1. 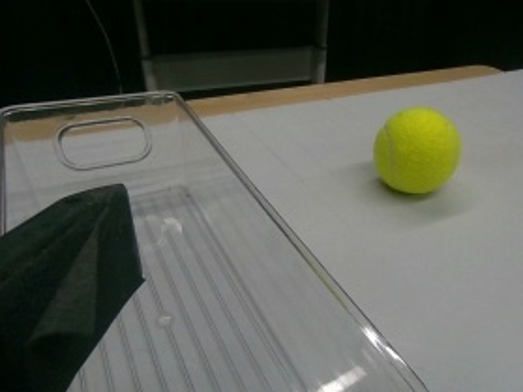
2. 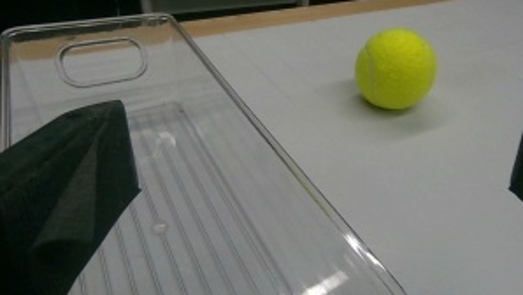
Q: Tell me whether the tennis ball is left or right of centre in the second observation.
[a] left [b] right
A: b
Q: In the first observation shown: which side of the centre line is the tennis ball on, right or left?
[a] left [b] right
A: b
